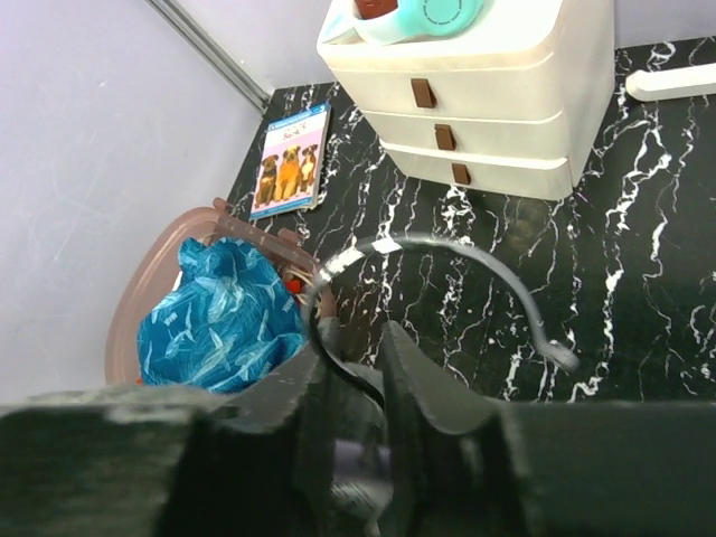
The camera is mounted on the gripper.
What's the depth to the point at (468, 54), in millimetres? 403 millimetres.
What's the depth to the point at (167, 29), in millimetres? 812 millimetres.
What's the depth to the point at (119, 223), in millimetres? 798 millimetres.
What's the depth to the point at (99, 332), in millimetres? 798 millimetres.
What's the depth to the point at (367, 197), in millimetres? 727 millimetres.
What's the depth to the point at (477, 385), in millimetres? 532 millimetres.
